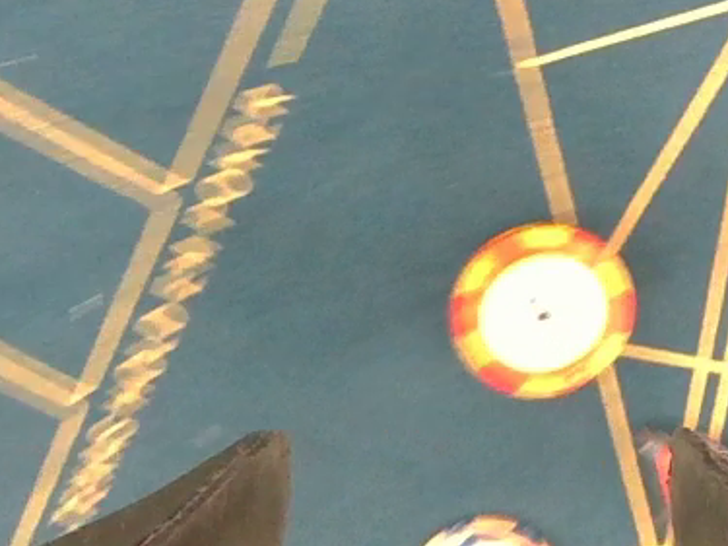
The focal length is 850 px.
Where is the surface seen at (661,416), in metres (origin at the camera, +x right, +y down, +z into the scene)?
(0.079, 0.038, 0.213)

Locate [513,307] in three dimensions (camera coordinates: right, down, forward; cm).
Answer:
(3.5, 0.8, 19.2)

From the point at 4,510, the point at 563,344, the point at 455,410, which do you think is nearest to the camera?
the point at 563,344

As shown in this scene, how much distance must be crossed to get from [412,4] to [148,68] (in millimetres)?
65

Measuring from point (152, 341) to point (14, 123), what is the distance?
62 mm

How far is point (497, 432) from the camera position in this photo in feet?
0.72

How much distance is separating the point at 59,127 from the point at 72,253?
0.03m

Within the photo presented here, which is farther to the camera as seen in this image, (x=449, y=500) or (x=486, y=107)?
(x=449, y=500)

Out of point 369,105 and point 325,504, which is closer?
point 369,105

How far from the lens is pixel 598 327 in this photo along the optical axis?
0.623 ft

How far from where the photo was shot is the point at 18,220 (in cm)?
22.6

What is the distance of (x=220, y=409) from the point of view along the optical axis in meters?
0.23

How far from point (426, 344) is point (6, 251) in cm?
10.9

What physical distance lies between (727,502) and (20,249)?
185 mm

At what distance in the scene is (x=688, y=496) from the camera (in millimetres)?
126

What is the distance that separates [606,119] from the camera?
20.0 cm

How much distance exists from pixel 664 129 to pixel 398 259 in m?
0.07

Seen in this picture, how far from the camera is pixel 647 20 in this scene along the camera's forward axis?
19.4 cm

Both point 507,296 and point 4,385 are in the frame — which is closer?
point 507,296

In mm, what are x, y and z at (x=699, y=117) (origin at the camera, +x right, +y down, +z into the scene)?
(81, -37, 197)

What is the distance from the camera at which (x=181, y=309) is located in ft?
0.74

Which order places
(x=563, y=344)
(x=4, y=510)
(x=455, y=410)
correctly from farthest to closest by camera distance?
(x=4, y=510) > (x=455, y=410) > (x=563, y=344)

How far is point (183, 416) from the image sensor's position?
9.12 inches
